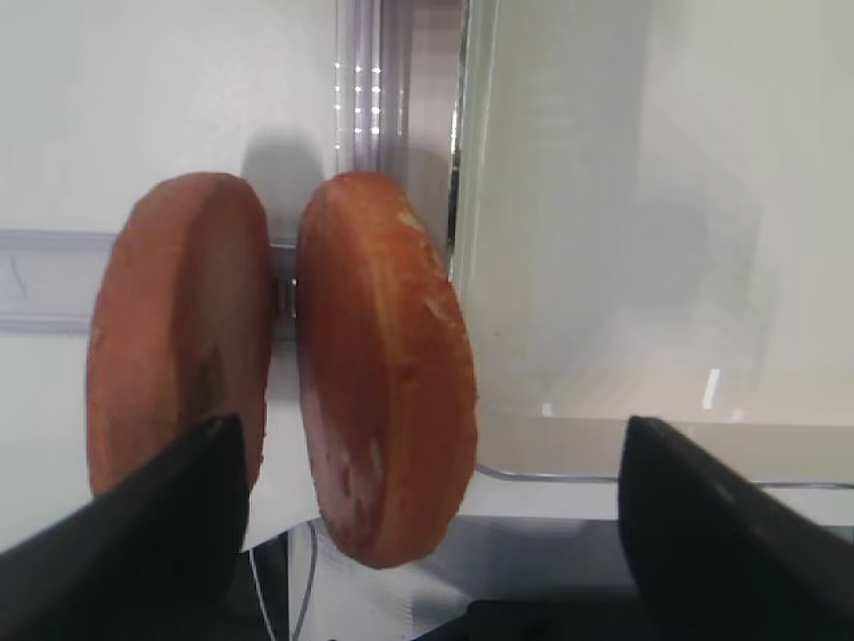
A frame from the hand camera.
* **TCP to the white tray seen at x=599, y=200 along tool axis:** 10.4 centimeters
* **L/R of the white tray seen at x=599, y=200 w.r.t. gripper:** Right
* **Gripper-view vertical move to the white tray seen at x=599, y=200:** Up
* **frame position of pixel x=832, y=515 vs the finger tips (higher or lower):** Lower
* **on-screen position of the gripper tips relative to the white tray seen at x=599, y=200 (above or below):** Below
